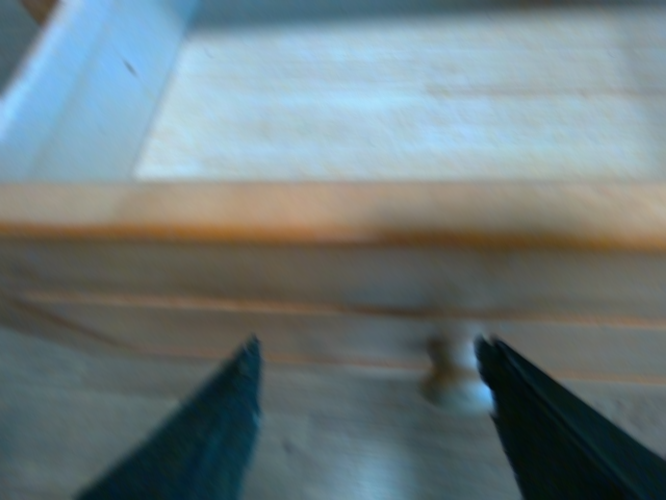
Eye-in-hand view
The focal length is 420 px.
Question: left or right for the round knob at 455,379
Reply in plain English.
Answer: It's right for the round knob at 455,379.

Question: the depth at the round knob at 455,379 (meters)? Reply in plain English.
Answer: Estimated at 0.108 m.

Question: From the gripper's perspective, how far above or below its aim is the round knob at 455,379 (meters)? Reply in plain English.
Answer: It's 0.013 m down.

